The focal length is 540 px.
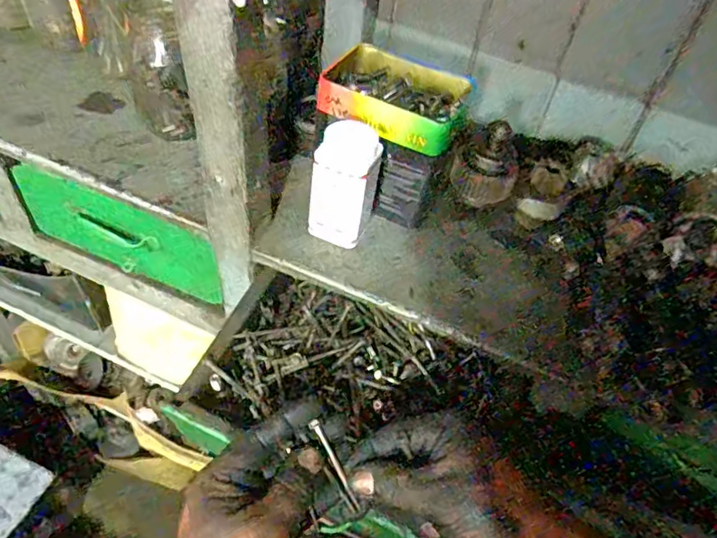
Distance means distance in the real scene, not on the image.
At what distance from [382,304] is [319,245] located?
8.5 cm

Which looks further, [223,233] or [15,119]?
[15,119]

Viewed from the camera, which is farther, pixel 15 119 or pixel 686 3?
pixel 15 119

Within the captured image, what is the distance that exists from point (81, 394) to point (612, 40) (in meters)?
1.132

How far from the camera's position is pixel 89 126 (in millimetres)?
583

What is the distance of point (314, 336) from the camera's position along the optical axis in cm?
50.0

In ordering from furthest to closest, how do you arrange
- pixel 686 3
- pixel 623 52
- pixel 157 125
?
pixel 157 125, pixel 623 52, pixel 686 3

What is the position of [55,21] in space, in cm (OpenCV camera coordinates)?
(-36.6, -29.9, 65.5)

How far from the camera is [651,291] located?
47.7 centimetres

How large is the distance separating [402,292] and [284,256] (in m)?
0.110

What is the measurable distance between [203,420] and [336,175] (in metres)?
0.225

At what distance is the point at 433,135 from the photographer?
1.493ft

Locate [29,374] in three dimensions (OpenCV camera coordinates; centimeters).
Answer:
(-68.4, 21.9, 112.4)

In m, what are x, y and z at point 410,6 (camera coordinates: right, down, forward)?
(0.052, -0.263, 0.541)

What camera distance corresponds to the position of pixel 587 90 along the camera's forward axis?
543 millimetres

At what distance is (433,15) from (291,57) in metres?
0.149

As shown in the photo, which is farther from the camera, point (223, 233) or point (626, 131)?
point (626, 131)

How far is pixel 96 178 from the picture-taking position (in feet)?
1.730

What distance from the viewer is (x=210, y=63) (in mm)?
355

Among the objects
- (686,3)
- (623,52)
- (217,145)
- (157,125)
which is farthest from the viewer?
(157,125)

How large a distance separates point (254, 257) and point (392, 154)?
0.506 feet

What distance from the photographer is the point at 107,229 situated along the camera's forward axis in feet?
1.892

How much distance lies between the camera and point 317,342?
497mm
